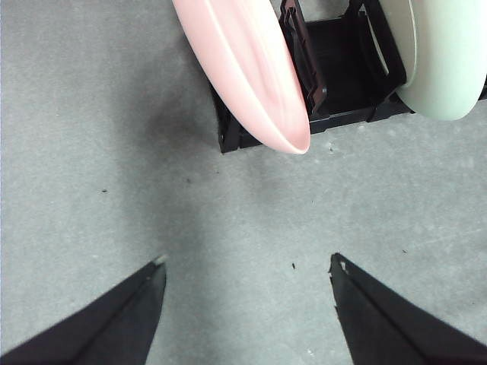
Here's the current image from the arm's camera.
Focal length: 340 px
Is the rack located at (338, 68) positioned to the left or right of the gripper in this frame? right
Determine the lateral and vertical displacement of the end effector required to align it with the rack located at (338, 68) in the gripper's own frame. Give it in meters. 0.094 m right, 0.056 m up
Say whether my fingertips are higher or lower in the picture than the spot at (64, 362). higher
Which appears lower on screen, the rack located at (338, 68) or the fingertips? the fingertips
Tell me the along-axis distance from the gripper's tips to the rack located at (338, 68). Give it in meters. 0.281 m
